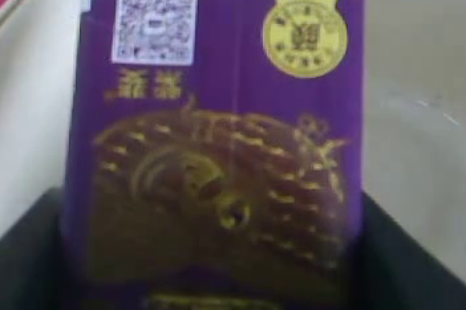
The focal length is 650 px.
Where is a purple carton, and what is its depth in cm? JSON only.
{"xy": [214, 200], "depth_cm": 9.4}
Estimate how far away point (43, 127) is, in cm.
20.5
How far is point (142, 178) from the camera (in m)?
0.09
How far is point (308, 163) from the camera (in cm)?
9.5
